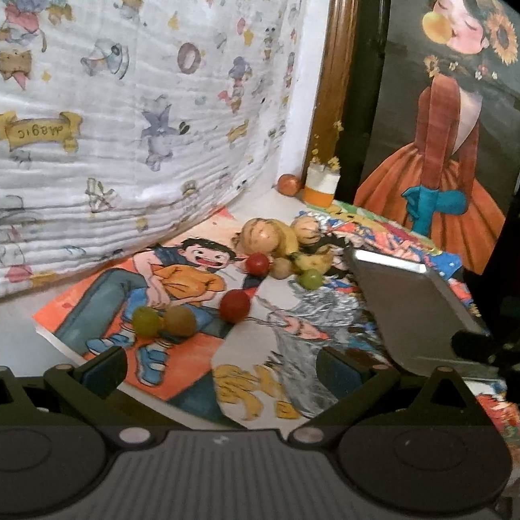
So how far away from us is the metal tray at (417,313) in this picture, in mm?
Somewhere near 341 millimetres.
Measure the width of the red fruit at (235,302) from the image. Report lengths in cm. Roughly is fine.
Looks like 3 centimetres.
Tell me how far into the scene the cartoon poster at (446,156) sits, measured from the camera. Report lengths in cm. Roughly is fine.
Depth: 71 centimetres.
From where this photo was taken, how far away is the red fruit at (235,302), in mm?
It's 263 millimetres away.
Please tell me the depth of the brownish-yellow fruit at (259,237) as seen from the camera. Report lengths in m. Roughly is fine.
I'd say 0.38 metres.
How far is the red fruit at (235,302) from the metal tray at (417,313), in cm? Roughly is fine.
Roughly 27 centimetres in a straight line.
